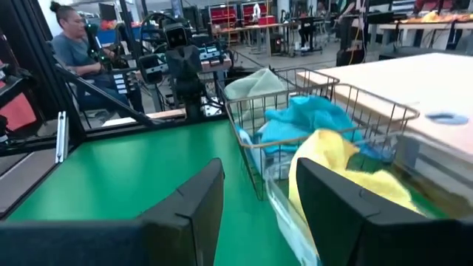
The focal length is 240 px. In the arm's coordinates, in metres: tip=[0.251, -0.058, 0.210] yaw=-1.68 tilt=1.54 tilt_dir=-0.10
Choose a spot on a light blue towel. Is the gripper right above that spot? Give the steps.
Light blue towel: pixel (311, 114)
Going straight down, the gripper lands: below the image
Offset right in the image ≈ 0.121 m
Offset up in the image ≈ 0.331 m
Image right, in the arm's axes = (cos(yaw), sin(yaw)) = (cos(-1.68), sin(-1.68)) = (-0.109, -0.994)
Image up, in the arm's axes = (-sin(yaw), cos(yaw)) = (0.994, -0.109)
Move = offset right * image right + offset up * image up = 0.121 * (-0.109, -0.994) + 0.331 * (0.994, -0.109) = (0.316, -0.156) m
Target = tip + move = (0.251, -0.058) + (0.316, -0.156) = (0.567, -0.214) m
Distance to move = sqrt(0.316^2 + (-0.156)^2) = 0.352 m
Lined up (within 0.02 m)? 0.352 >= 0.02, so no
